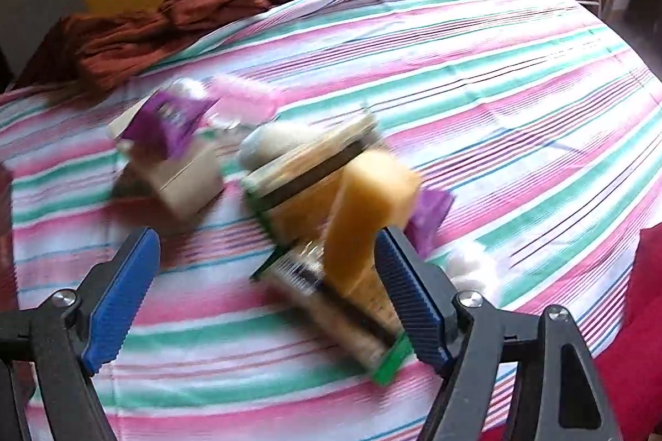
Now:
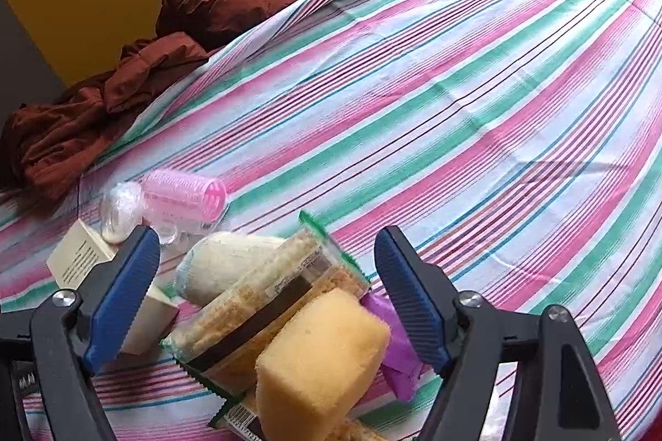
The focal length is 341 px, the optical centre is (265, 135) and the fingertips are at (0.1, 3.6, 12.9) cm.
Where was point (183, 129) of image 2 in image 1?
[240, 55]
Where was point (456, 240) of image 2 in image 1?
[453, 164]
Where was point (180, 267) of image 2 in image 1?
[248, 139]
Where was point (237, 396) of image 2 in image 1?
[287, 245]
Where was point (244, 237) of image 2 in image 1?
[302, 125]
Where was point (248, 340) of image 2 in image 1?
[313, 184]
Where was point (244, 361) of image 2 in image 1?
[304, 204]
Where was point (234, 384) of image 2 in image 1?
[287, 231]
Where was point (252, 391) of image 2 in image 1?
[303, 241]
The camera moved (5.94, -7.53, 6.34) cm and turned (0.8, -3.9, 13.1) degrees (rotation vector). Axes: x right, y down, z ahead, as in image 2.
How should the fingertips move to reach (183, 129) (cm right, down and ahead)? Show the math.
Match in image 1: (240, 55)
Lens distortion: small
Corrected for the turn = (240, 55) rotated by (-0.8, 3.9, -13.1) degrees = (246, 65)
Shift in y = 65 - 129 = -64 px
Pixels from centre = 65 - 135 = -70 px
Depth = (focal length * move down - pixels from centre * move ahead) / shift = (341 * (-7.53) - (-70) * 6.34) / (-64) = (-2567.73 - (-443.8)) / (-64) = -2123.93 / (-64) = 33.2 cm
Right of the camera ~ -8.2 cm
Down from the camera ~ -0.6 cm
Offset = (right, down, depth) - fingertips = (-8.2, -0.6, 33.2) - (0.1, 3.6, 12.9) = (-8.3, -4.2, 20.3) cm
Is that point where the fingertips would close? no
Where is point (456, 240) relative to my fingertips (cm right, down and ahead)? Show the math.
Match in image 1: (453, 164)
Lens distortion: too large to triangulate
Depth by eye ~ 17.9 cm
Right of the camera ~ 11.8 cm
Down from the camera ~ 6.5 cm
Offset = (right, down, depth) - fingertips = (11.8, 6.5, 17.9) - (0.1, 3.6, 12.9) = (11.7, 2.9, 5.0) cm
Is that point where the fingertips would close? no
